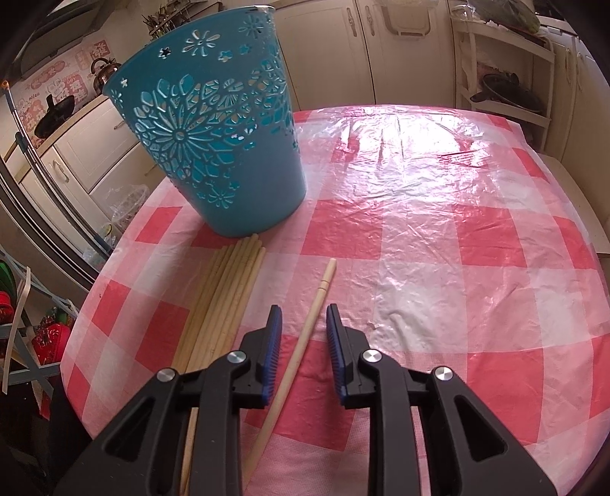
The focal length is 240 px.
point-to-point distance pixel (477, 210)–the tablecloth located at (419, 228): 5.7cm
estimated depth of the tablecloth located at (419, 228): 15.2cm
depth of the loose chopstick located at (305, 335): 12.6cm
